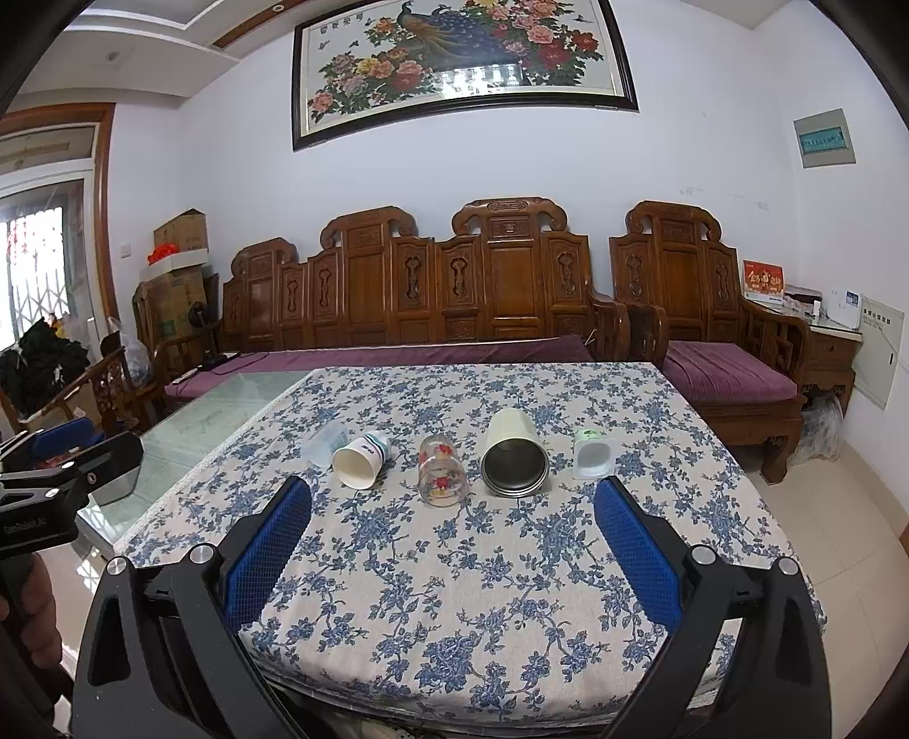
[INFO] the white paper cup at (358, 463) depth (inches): 18.9
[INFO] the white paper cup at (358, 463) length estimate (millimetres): 95
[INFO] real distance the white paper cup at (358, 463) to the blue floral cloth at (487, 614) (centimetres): 27.9
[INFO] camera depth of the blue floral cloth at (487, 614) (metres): 0.287
